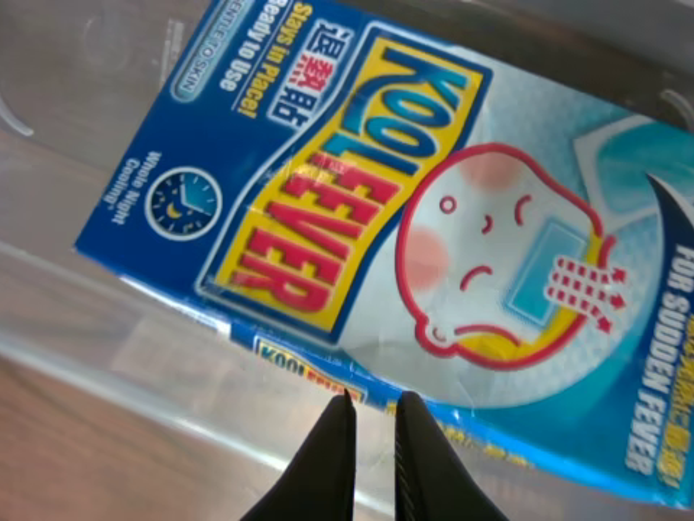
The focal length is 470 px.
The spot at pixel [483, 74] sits 0.138 m from the camera.
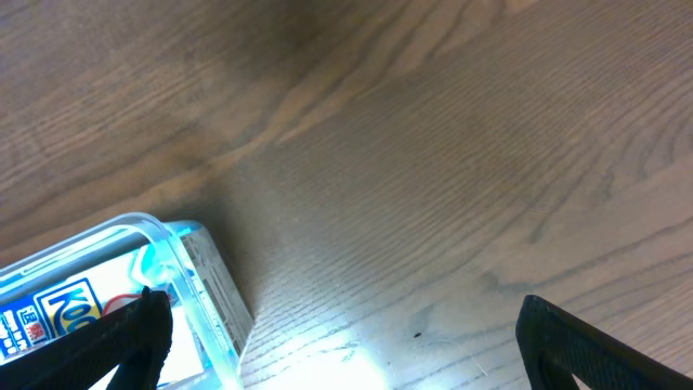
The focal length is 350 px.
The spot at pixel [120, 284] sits 0.254 m from the camera.
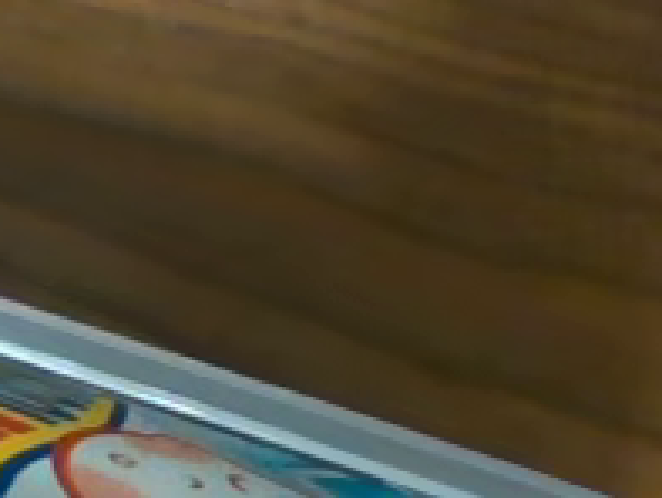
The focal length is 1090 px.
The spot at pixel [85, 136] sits 0.226 m from the camera.
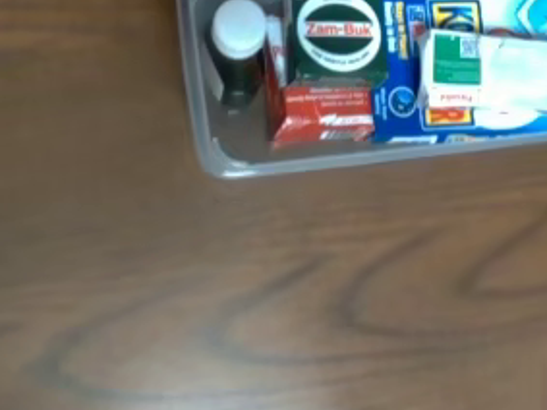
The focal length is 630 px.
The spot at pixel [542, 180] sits 0.493 m from the camera.
